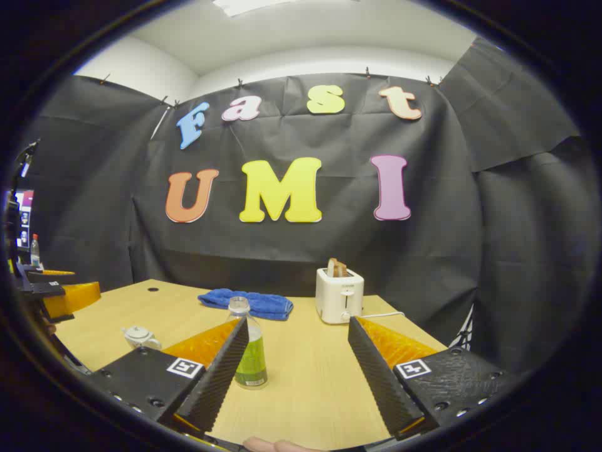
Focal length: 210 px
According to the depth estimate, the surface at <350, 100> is 93.1 centimeters from the camera.
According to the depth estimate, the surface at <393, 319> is 51.7 centimeters from the camera.
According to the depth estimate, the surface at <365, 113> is 89.0 centimeters from the camera.
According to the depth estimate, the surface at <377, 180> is 76.9 centimeters from the camera.
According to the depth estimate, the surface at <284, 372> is 29.7 centimeters from the camera.
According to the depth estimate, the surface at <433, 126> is 76.1 centimeters from the camera.
